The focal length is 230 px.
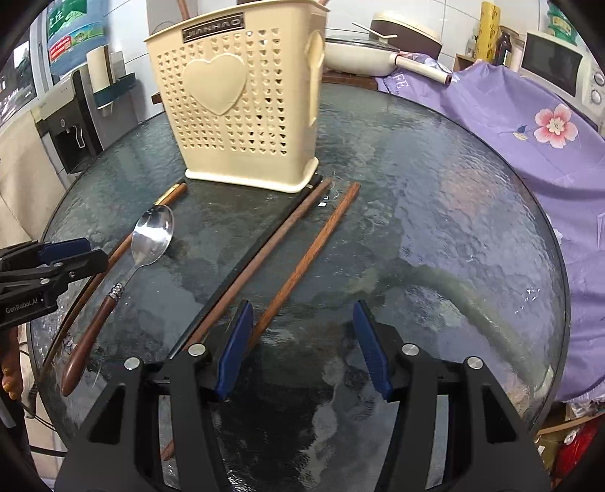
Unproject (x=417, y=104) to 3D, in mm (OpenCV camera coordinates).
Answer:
(274, -332, 430)

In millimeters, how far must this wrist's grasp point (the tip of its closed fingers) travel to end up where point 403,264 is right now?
78

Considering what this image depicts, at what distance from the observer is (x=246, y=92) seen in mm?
137

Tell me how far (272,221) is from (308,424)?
0.142 meters

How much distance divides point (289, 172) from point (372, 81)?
630 millimetres

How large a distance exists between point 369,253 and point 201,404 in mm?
140

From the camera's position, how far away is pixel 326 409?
0.322 feet

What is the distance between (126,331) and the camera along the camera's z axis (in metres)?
0.117

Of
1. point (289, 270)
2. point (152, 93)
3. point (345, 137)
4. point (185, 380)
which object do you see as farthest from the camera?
point (152, 93)

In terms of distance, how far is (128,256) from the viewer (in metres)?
0.156

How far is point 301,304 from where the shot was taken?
13.7cm

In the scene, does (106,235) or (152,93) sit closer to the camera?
(106,235)

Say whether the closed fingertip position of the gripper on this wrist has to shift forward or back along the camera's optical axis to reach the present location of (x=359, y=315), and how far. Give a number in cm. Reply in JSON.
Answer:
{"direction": "back", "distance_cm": 2.1}

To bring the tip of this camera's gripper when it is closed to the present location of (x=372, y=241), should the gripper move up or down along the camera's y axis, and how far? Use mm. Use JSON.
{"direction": "up", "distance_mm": 39}

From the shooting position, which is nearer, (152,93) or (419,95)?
(419,95)

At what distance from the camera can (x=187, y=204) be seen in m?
0.194

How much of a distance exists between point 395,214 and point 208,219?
0.514ft

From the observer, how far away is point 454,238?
0.170m

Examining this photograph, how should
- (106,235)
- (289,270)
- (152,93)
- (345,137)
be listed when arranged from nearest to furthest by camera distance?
(289,270) → (106,235) → (345,137) → (152,93)

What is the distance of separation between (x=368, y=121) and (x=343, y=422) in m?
0.374

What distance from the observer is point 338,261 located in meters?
0.156

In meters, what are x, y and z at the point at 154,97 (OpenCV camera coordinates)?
(-0.551, -0.548, 0.608)

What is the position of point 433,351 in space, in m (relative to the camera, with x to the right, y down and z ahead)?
(0.080, 0.065, 0.114)

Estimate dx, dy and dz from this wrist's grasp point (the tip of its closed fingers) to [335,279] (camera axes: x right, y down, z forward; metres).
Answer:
(0.020, -0.014, 0.018)

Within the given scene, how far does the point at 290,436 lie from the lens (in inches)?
3.47

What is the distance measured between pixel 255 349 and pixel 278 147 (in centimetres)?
14.2

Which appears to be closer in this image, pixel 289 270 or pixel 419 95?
pixel 289 270
